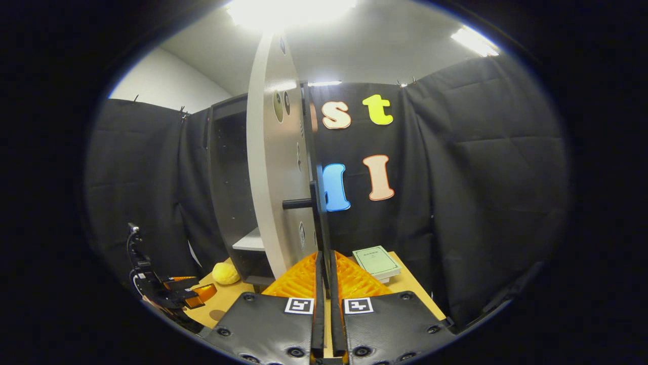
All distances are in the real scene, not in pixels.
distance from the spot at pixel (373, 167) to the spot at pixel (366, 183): 0.075m.
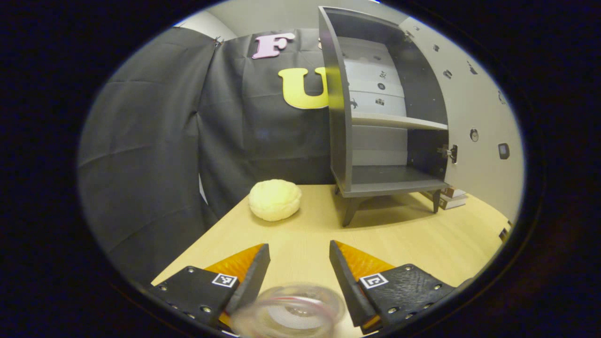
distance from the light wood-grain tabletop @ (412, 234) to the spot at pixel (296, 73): 1.052m.
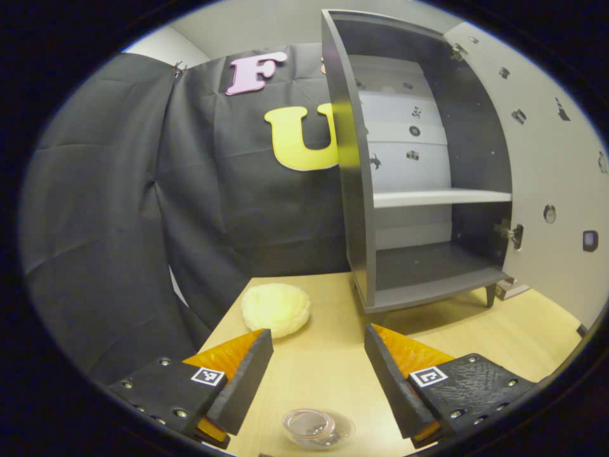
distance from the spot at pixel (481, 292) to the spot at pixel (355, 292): 0.472m.
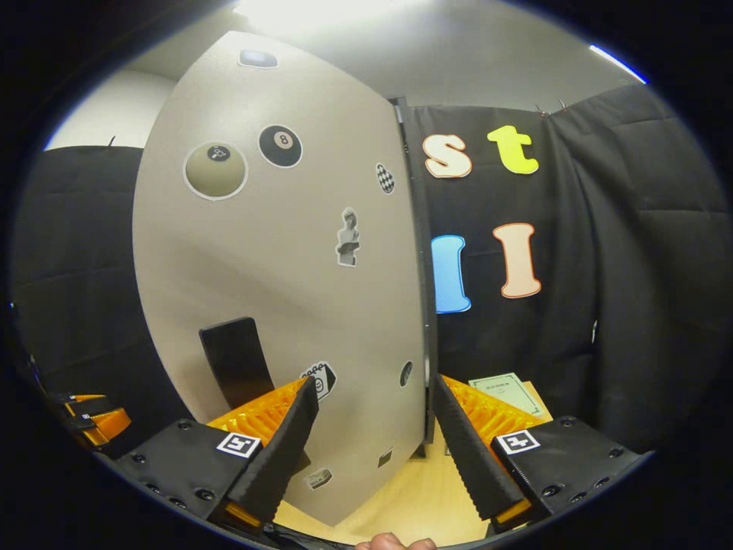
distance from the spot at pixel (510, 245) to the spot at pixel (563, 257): 0.207m.
